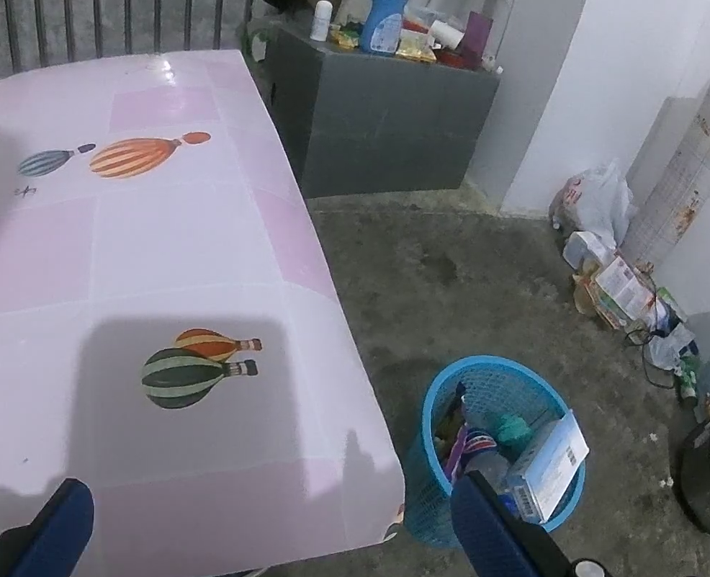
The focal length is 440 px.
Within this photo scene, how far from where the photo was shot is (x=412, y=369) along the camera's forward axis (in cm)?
82.1

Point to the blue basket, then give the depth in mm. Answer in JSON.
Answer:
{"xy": [438, 388], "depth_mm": 537}

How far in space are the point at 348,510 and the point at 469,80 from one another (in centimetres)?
114.6

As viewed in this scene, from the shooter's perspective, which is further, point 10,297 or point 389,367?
point 389,367

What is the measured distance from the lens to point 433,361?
0.847 meters

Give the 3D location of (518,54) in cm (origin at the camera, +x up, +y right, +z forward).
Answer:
(70.5, 51.1, 113.2)

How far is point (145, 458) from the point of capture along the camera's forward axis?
0.462 feet

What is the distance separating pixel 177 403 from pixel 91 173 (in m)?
0.199

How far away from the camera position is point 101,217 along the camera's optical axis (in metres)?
0.232

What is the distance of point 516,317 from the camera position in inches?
39.93

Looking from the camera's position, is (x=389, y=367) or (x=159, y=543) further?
(x=389, y=367)

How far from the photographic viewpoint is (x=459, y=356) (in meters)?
0.875

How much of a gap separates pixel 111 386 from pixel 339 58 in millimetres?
902

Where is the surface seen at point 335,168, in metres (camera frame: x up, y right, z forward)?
(0.305, -0.040, 1.103)

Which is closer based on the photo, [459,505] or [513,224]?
[459,505]

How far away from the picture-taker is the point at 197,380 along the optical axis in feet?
0.565

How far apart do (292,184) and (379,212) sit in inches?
33.65

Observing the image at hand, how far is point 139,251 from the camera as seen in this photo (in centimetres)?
21.9
